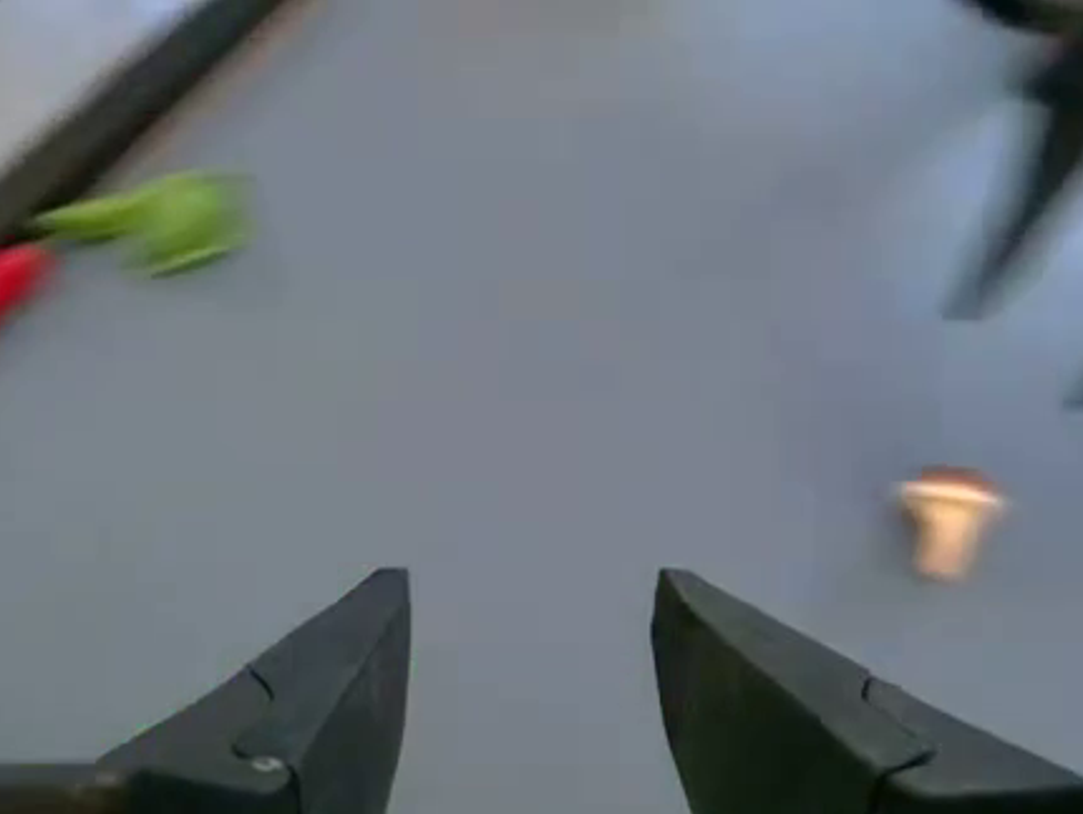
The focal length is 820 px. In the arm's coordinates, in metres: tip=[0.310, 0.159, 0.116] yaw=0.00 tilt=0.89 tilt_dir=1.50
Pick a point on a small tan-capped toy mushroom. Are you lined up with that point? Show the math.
Small tan-capped toy mushroom: at (953, 502)
Spot straight below the gripper: (467, 772)
Gap right in the picture ≈ 0.154 m
Gap up in the picture ≈ 0.080 m
Picture right, in the arm's axes = (cos(yaw), sin(yaw)) = (cos(0.00), sin(0.00)) = (1.000, 0.000)
Picture up, in the arm's axes = (-sin(yaw), cos(yaw)) = (0.000, 1.000)
Move = gap right · picture right + gap up · picture up = 0.154 · (1.000, 0.000) + 0.080 · (0.000, 1.000) = (0.154, 0.080) m
New position = tip + move = (0.310, 0.159) + (0.154, 0.080) = (0.464, 0.239) m
Length of the move = √(0.154² + 0.080²) = 0.174 m
Lined up (within 0.02 m)? 0.174 ≥ 0.02, so no
